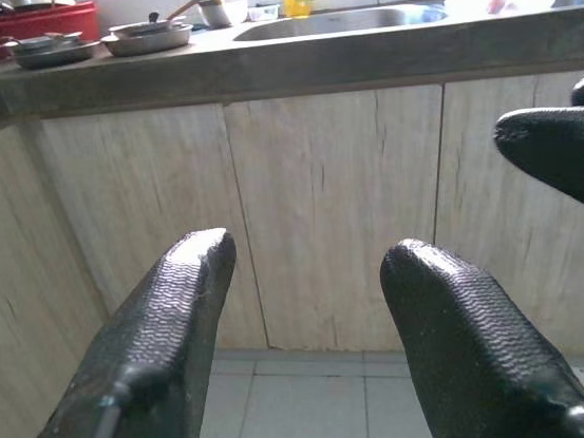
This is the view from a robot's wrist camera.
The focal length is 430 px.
Query: Depth reading at the spot at pixel (204, 372)?
Result: 7 centimetres
Query: Depth reading at the spot at pixel (459, 213)?
Result: 82 centimetres
Query: Depth reading at the spot at pixel (50, 280)?
Result: 91 centimetres
Query: Depth reading at the spot at pixel (37, 328)?
Result: 87 centimetres
